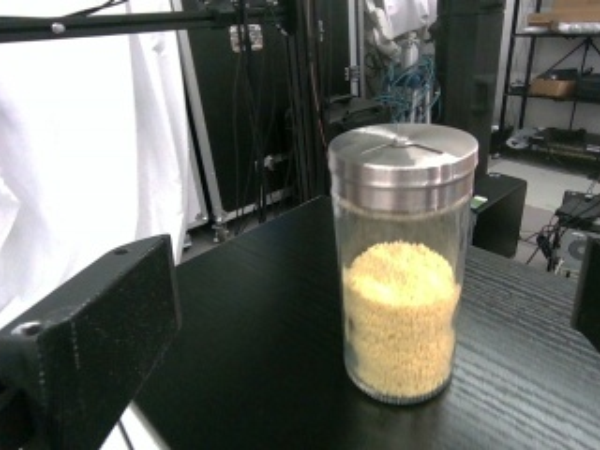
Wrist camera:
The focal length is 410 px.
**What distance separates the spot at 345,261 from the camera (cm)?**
Roughly 14.4 centimeters.

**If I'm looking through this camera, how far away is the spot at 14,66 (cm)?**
Estimated at 137.9 centimeters.

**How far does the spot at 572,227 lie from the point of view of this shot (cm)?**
Looks like 130.2 centimeters.

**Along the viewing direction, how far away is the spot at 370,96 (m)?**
Approximately 2.388 meters.

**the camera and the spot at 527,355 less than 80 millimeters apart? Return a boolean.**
false

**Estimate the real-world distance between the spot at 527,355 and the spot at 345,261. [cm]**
Roughly 10.2 centimeters.

